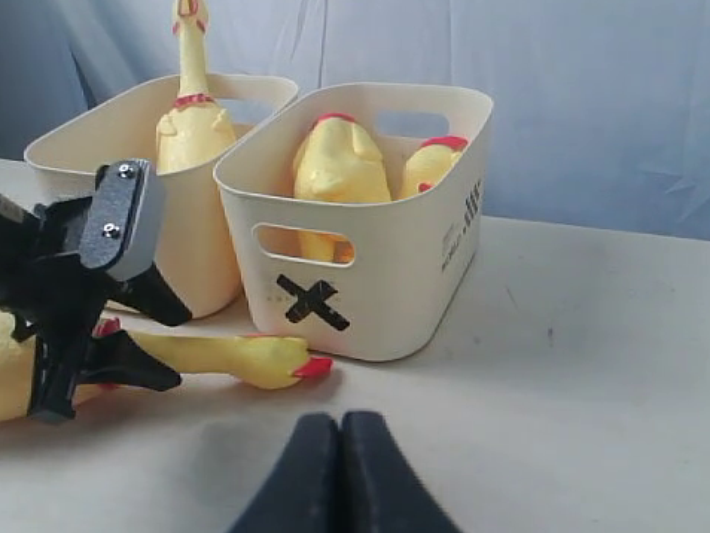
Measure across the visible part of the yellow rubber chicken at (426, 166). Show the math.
Physical size ~ 7.4 cm
Edges: (399, 194), (456, 137)
Apparent size = sqrt((456 - 399)**2 + (194 - 137)**2) = 81 px
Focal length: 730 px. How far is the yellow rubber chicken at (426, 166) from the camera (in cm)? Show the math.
Depth = focal length * physical size / apparent size = 730 * 7.4 / 81 = 66.7 cm
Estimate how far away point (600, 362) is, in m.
0.549
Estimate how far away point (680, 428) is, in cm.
48.7
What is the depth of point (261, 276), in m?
0.552
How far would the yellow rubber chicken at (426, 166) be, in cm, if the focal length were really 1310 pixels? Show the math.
Depth = focal length * physical size / apparent size = 1310 * 7.4 / 81 = 119.7 cm
